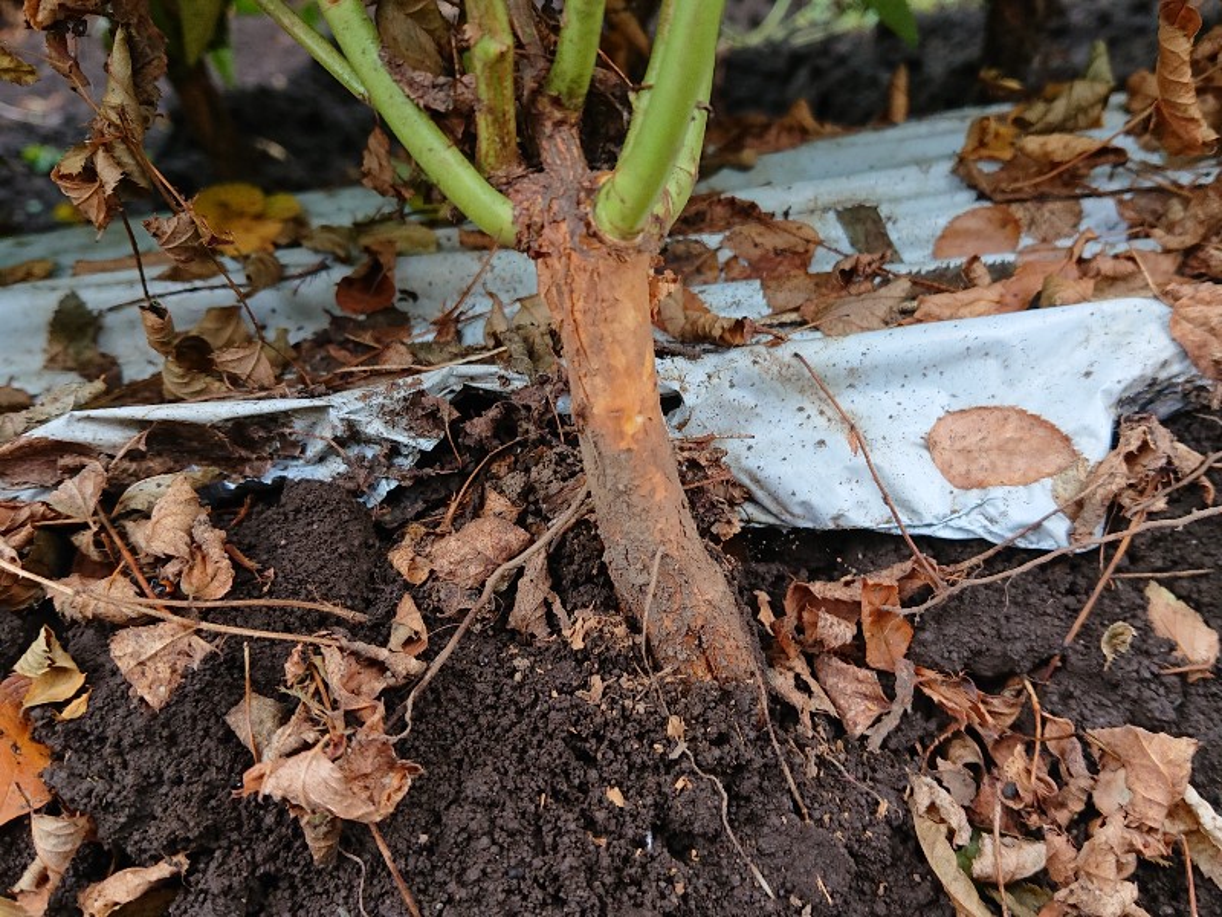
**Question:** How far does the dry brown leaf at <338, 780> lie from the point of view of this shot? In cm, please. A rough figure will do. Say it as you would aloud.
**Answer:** thirty-nine centimetres

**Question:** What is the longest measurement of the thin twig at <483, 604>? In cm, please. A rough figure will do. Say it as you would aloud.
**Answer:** twelve centimetres

